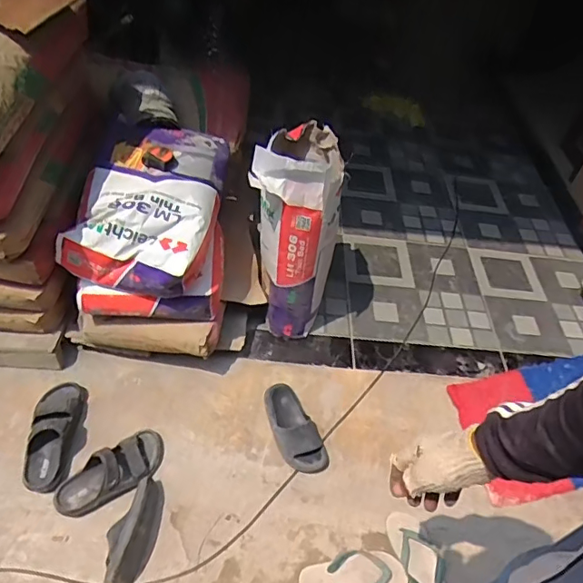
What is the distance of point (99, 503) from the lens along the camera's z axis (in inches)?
53.28

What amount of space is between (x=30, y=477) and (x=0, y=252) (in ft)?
1.981

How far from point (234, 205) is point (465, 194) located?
1.102 m

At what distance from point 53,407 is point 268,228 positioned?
2.568 feet

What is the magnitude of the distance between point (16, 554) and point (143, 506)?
1.034 ft

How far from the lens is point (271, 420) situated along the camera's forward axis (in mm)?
1546

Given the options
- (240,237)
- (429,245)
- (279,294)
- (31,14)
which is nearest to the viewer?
(31,14)

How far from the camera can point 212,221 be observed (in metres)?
1.408

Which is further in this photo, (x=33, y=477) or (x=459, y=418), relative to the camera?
(x=459, y=418)

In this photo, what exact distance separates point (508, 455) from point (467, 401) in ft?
4.027

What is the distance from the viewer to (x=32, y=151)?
1204 mm

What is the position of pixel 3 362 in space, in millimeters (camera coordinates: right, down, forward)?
(-847, 209, 1524)

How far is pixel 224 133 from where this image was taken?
5.734ft

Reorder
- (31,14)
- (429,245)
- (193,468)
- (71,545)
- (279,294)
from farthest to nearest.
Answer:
(429,245)
(279,294)
(193,468)
(71,545)
(31,14)

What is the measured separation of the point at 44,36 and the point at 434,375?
56.38 inches

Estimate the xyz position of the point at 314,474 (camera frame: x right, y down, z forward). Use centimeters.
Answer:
(6.6, 52.4, 148.6)

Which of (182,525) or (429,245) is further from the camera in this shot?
(429,245)

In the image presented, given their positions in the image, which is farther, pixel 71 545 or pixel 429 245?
pixel 429 245

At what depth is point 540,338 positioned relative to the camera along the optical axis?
6.263ft

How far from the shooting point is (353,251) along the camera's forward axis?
2.045 m

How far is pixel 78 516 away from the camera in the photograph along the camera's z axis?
4.373 feet

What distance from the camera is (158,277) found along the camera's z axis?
4.245 ft

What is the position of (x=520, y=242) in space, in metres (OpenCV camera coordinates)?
(0.999, -0.216, 2.260)
